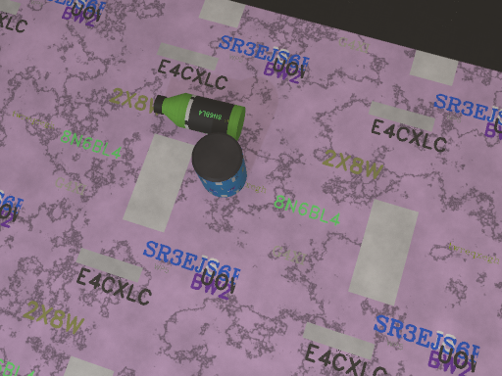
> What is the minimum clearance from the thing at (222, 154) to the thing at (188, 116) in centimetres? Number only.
1.7
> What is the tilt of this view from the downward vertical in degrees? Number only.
14
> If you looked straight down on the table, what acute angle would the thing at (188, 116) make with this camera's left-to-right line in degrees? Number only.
15
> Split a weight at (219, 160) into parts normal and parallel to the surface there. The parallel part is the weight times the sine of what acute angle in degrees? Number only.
0
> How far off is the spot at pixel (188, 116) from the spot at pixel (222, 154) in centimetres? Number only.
11.6
